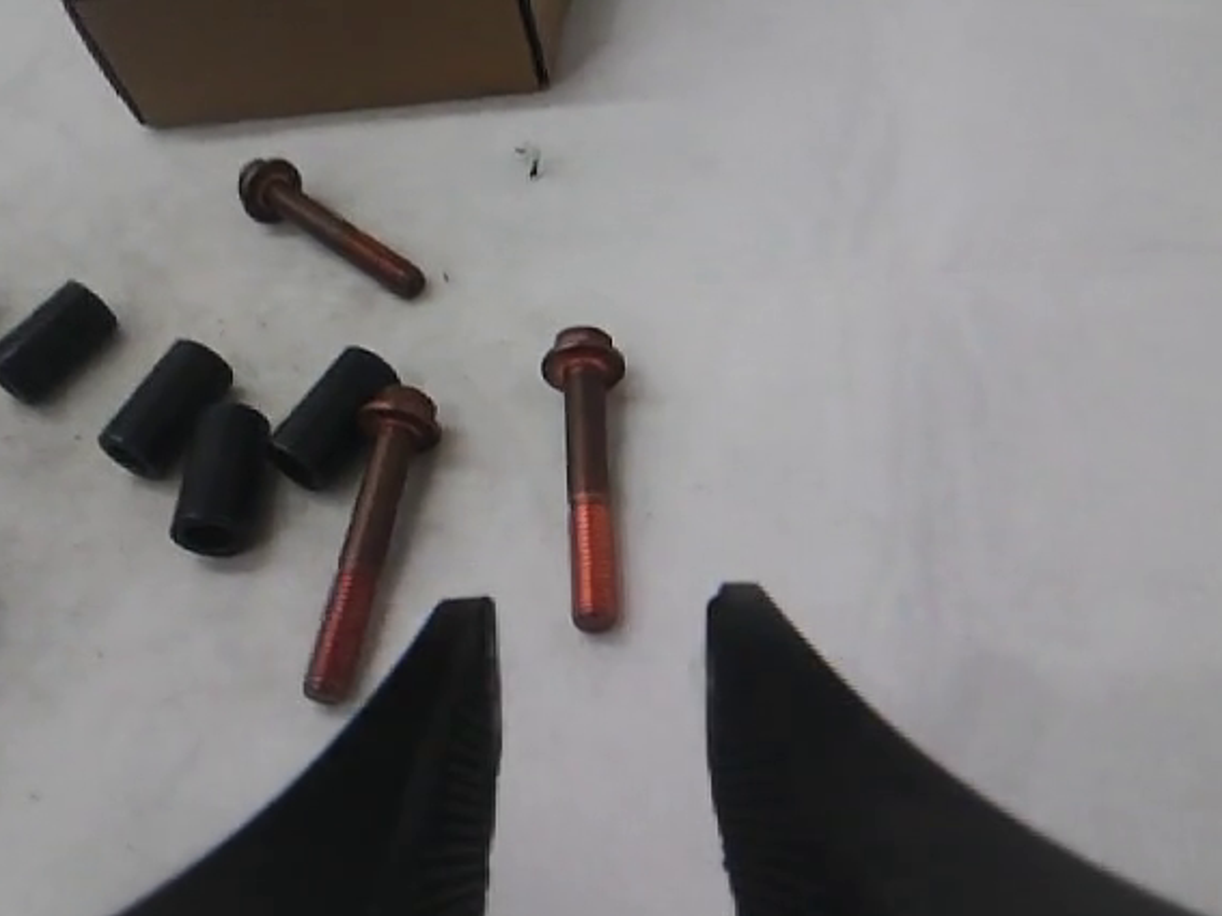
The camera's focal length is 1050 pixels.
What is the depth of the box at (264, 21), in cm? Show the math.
Physical size ≈ 16.2 cm
Opposite edges: (74, 21), (563, 21)
Size in the image = 563 − 74 = 489 px
Distance = focal length × physical size / size in the image = 1050 × 16.2 / 489 = 34.8 cm
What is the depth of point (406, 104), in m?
0.362
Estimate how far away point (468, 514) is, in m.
0.253
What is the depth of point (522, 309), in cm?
29.2
